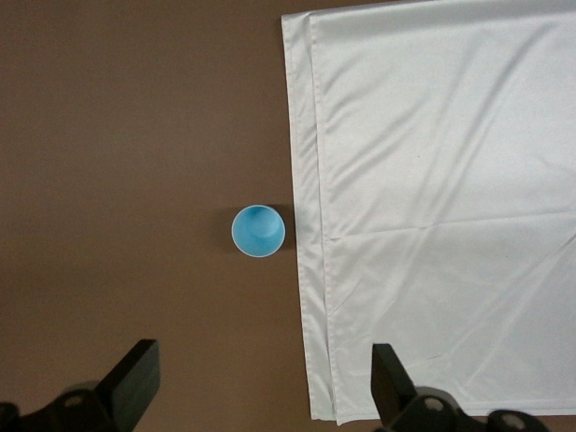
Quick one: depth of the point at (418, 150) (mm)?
574mm

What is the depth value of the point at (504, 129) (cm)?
56.5cm

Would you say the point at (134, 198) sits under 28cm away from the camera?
no

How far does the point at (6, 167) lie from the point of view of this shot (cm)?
60.1cm

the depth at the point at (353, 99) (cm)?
56.7cm

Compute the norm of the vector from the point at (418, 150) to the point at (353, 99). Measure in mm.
130mm

